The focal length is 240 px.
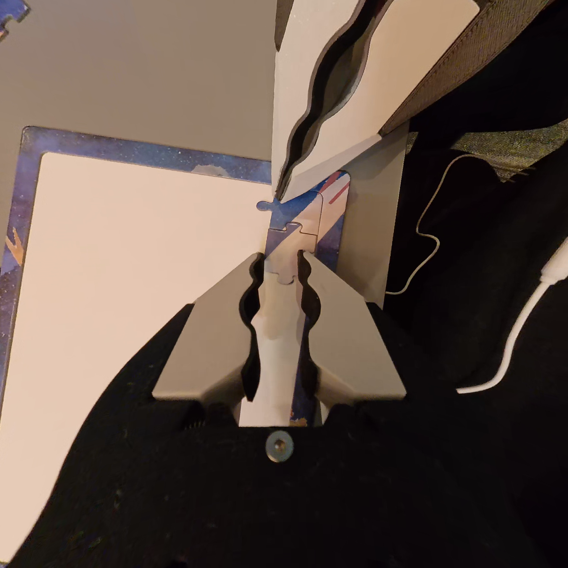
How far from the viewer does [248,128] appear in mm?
154

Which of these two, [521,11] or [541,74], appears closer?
[521,11]

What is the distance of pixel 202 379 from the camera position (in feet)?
0.22

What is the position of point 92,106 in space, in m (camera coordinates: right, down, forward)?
(-0.126, -0.116, 0.156)

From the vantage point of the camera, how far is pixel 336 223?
152mm

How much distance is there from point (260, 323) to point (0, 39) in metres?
0.25

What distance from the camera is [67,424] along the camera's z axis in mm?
156

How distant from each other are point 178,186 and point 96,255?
0.07m

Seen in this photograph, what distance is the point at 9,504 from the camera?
0.516 ft

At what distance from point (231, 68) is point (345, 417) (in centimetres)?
20.3

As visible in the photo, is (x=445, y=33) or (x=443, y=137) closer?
(x=445, y=33)

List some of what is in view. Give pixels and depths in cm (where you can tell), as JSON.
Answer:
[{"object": "white cable", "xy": [509, 347]}, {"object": "blue-rimmed puzzle tray", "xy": [147, 152], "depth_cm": 15.5}]

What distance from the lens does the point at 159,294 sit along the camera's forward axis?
0.15m

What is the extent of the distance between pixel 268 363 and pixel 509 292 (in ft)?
0.45

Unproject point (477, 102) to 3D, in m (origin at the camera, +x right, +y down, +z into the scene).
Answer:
(0.165, -0.155, 0.204)

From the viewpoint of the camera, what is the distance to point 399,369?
0.234 ft

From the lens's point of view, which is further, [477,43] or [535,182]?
[535,182]

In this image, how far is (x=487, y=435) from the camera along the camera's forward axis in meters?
0.12
